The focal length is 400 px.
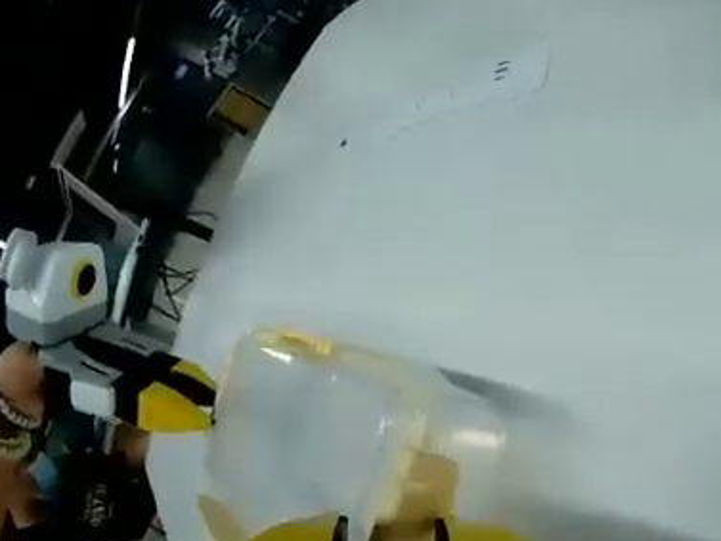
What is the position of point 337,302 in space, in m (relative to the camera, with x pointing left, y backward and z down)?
(0.018, -0.321, 0.026)

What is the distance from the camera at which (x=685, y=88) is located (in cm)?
15.2

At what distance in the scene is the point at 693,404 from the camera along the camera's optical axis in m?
0.105

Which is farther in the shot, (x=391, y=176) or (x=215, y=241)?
(x=215, y=241)

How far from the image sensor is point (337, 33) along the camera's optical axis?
0.842 meters

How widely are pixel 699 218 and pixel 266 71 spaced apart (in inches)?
222.53

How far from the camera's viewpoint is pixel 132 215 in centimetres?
75.9

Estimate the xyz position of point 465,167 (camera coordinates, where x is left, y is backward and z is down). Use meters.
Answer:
(-0.071, -0.266, -0.073)

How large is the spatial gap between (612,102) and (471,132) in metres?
0.110

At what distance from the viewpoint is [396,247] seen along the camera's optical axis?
0.289 m

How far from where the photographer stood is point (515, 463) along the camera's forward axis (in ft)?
0.503

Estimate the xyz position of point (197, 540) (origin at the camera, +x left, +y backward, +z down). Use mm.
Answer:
(201, -373, 309)

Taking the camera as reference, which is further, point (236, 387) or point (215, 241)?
point (215, 241)

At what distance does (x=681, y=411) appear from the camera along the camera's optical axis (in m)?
0.108

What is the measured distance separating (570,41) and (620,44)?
0.045 metres

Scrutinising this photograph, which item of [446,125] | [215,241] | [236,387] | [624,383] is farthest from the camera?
[215,241]

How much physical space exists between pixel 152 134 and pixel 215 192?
4.461 feet

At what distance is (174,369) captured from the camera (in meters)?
0.266

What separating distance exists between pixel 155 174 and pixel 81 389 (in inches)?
220.31

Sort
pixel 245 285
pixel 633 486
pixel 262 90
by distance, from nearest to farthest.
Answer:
pixel 633 486, pixel 245 285, pixel 262 90

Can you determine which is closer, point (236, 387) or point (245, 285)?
point (236, 387)

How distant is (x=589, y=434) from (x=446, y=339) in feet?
0.323

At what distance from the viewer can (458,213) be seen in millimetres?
254
